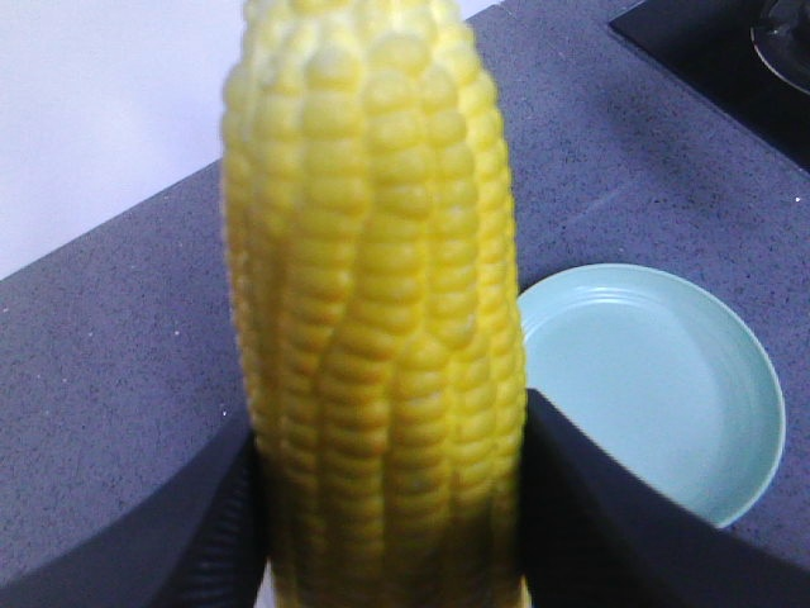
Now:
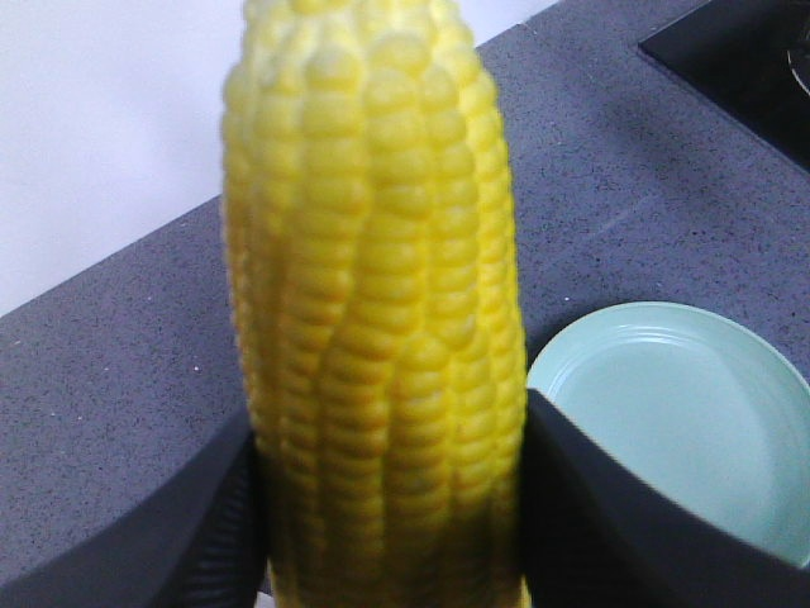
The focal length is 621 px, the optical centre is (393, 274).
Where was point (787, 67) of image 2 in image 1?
[750, 44]
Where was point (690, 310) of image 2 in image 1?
[648, 272]
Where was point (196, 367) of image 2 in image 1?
[177, 332]
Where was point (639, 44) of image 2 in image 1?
[609, 23]
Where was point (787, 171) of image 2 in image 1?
[748, 142]
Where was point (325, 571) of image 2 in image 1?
moved
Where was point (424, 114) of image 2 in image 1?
moved
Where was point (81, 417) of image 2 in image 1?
[66, 379]
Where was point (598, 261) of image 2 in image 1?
[563, 228]
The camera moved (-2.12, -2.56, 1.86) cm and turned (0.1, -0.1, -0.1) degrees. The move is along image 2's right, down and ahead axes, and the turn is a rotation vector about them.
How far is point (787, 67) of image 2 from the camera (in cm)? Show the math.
In image 1: (750, 44)
Lens distortion: small
Without the rotation = (750, 44) rotated by (-0.1, 0.1, 0.1) degrees = (752, 46)
Parallax in x = 752 - 787 = -35 px
Pixels from centre = 752 - 393 = 359 px
Depth = (focal length * move right - pixels from centre * move ahead) / parallax = (621 * (-2.12) - 359 * 1.86) / (-35) = (-1316.52 - 667.74) / (-35) = -1984.26 / (-35) = 56.7 cm
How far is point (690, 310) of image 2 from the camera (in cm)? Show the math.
In image 1: (648, 272)
Lens distortion: small
Without the rotation = (648, 272) rotated by (-0.1, 0.1, 0.1) degrees = (649, 274)
Parallax in x = 649 - 690 = -41 px
Pixels from centre = 649 - 393 = 256 px
Depth = (focal length * move right - pixels from centre * move ahead) / parallax = (621 * (-2.12) - 256 * 1.86) / (-41) = (-1316.52 - 476.16) / (-41) = -1792.68 / (-41) = 43.7 cm
